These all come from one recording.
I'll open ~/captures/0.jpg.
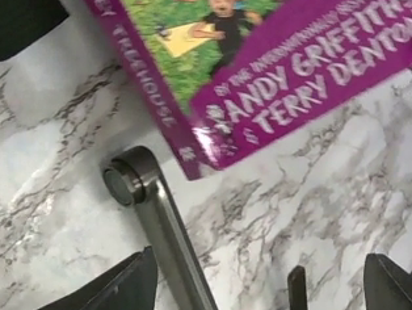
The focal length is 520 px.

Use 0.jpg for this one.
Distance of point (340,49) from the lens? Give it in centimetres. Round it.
Roughly 22 centimetres.
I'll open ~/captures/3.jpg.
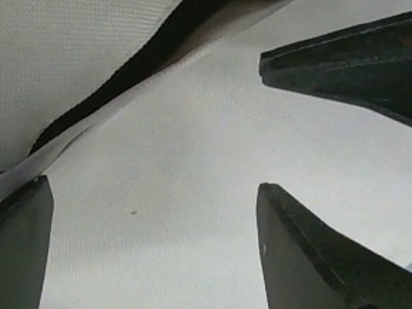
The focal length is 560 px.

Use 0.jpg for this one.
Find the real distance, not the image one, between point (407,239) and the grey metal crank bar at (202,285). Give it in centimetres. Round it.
Roughly 31 centimetres.
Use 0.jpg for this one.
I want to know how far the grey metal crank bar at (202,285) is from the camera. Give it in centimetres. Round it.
Roughly 29 centimetres.
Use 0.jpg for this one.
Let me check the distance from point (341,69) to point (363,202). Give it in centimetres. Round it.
Roughly 25 centimetres.
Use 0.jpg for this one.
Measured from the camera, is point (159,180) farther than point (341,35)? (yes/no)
Yes.
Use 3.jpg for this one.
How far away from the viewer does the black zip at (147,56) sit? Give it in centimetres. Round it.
Roughly 14 centimetres.
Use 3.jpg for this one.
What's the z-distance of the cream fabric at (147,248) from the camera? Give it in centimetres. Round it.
Roughly 21 centimetres.
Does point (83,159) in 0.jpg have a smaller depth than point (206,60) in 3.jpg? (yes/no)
No.
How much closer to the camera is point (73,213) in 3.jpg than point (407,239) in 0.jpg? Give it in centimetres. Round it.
33 centimetres.
